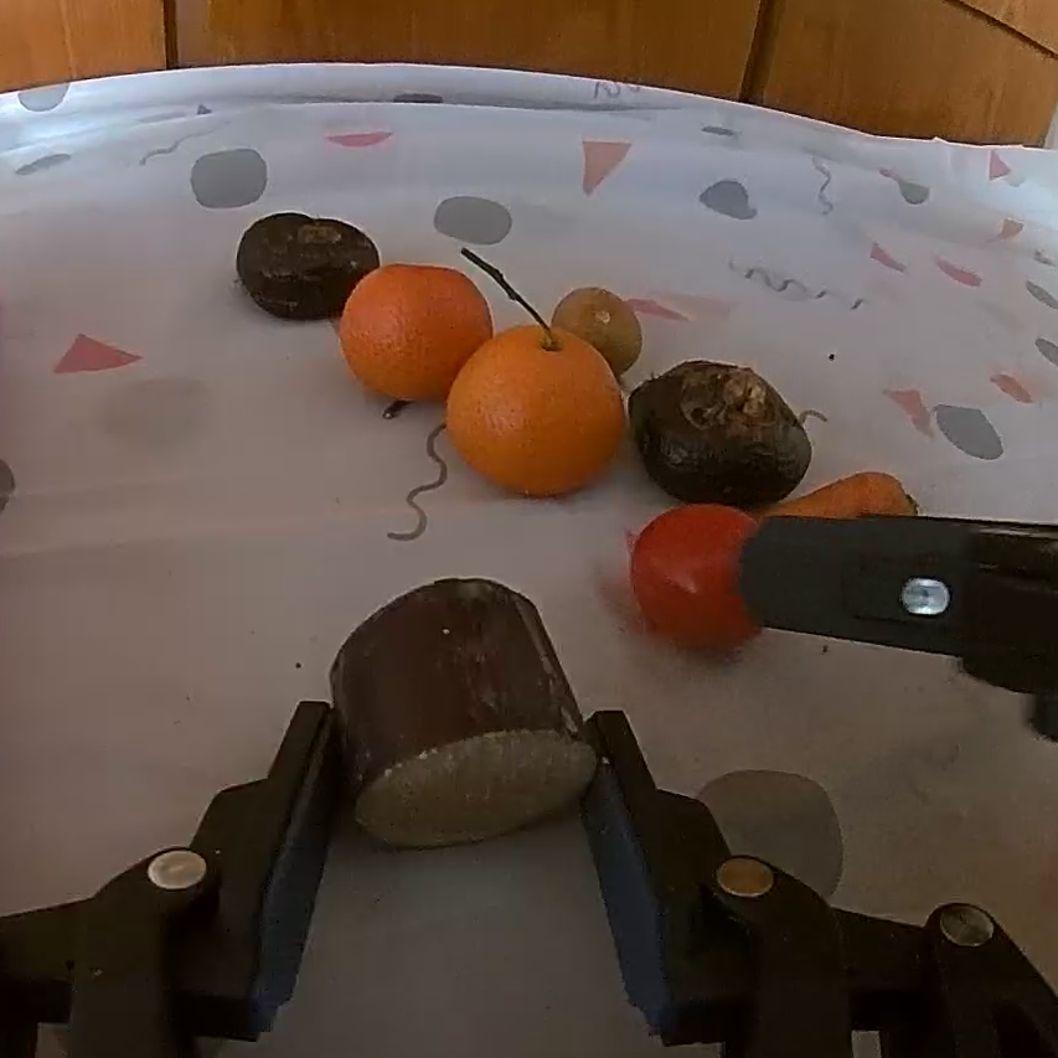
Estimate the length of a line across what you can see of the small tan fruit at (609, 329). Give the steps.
Real size ≈ 2.6 cm
Opposite edges: (568, 295), (639, 354)
Size in the image = √((639 - 568)² + (354 - 295)²) = 92 px
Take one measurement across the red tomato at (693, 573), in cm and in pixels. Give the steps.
Real size ≈ 2.8 cm
Opposite edges: (691, 505), (697, 648)
Size in the image = √((697 - 691)² + (648 - 505)²) = 143 px
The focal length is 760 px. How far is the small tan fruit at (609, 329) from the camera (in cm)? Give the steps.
Depth = focal length · real size / size in the image = 760 · 2.6 / 92 = 21.5 cm
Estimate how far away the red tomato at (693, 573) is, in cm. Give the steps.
Depth = focal length · real size / size in the image = 760 · 2.8 / 143 = 14.9 cm
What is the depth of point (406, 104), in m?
0.370
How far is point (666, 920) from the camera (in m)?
0.070
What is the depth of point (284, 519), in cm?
16.1
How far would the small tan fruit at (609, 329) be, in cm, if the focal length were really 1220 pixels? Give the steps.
Depth = focal length · real size / size in the image = 1220 · 2.6 / 92 = 34.5 cm
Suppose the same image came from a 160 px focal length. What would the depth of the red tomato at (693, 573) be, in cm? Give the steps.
Depth = focal length · real size / size in the image = 160 · 2.8 / 143 = 3.1 cm
